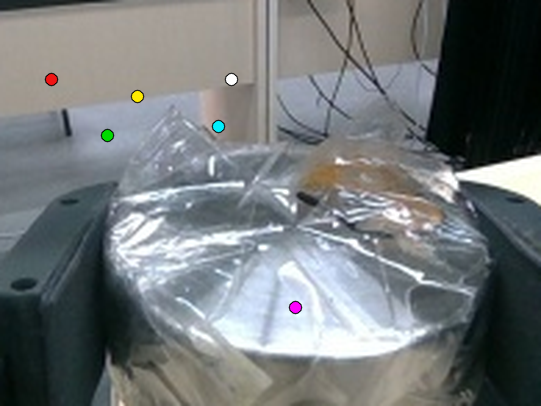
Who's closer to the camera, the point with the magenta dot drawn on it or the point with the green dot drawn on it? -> point with the magenta dot drawn on it
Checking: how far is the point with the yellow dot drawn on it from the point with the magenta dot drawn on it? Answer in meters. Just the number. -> 1.53
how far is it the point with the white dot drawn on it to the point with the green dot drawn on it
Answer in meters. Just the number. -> 0.76
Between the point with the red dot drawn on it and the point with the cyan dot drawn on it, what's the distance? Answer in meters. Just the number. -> 0.76
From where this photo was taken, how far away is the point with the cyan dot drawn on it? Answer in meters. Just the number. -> 2.09
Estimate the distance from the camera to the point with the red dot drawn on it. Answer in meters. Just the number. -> 1.41
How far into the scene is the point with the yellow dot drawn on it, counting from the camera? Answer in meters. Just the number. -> 1.53
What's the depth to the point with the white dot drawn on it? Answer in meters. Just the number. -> 1.61
